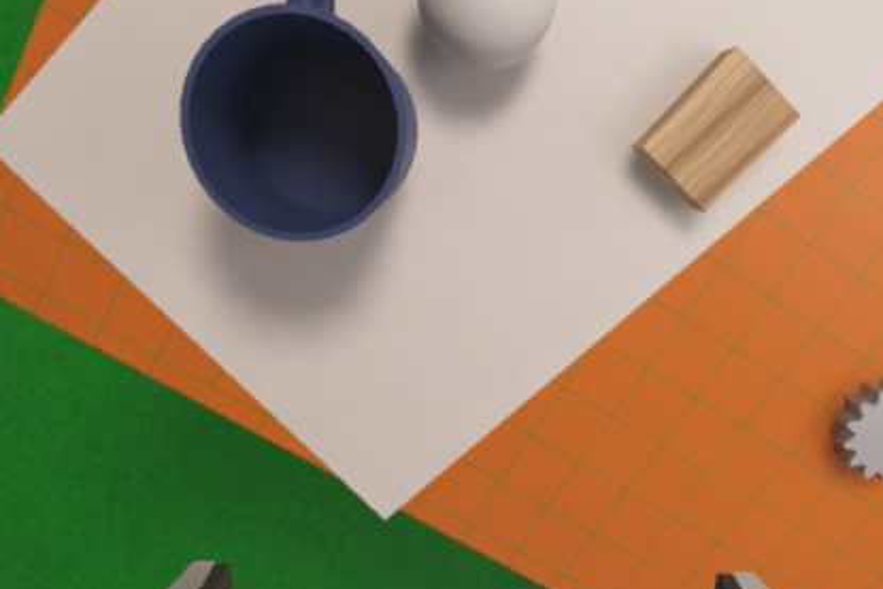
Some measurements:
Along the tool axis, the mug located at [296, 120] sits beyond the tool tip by 10.4 inches.
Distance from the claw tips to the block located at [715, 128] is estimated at 11.0 inches.
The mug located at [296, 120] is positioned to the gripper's left.
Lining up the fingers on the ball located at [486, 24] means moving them 0.1 inches right and 3.8 inches up.
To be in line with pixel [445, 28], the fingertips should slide 0.5 inches left.
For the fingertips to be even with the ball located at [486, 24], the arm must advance 8.6 inches.
